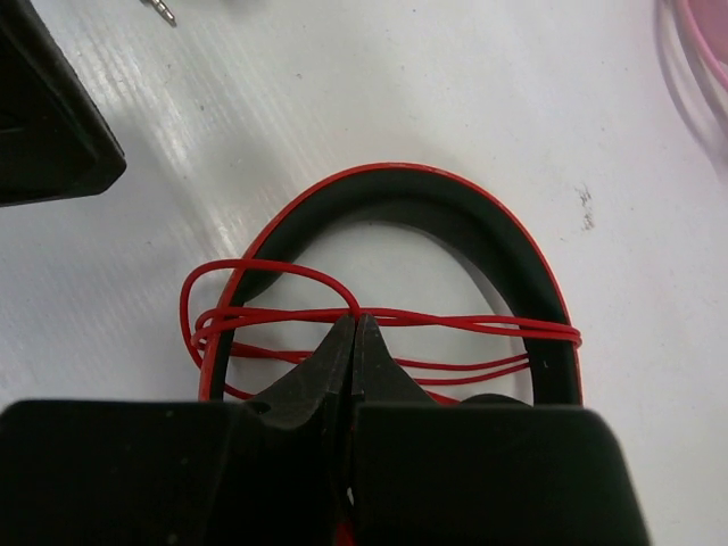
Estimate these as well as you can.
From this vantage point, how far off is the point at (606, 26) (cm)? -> 28.0 cm.
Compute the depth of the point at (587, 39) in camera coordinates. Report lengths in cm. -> 27.4 cm.
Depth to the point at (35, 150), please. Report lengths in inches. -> 3.1 in.
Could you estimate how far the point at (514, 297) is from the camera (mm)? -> 230 mm.
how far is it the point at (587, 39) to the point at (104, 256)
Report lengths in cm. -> 29.5 cm.
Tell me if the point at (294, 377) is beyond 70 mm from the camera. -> Yes.
